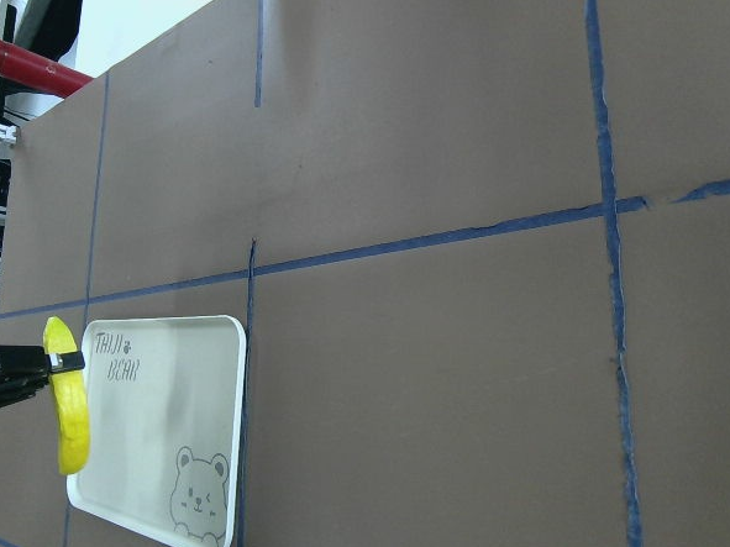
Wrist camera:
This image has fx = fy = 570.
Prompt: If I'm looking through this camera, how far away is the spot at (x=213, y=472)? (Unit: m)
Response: 0.648 m

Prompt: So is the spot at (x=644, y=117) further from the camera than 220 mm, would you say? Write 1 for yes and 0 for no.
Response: 1

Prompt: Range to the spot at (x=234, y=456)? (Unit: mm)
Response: 628 mm

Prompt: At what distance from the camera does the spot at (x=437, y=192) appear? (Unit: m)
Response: 0.510 m

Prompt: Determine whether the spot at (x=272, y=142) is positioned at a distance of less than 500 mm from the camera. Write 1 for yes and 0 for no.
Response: 0

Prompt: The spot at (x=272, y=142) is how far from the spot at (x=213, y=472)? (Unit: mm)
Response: 385 mm

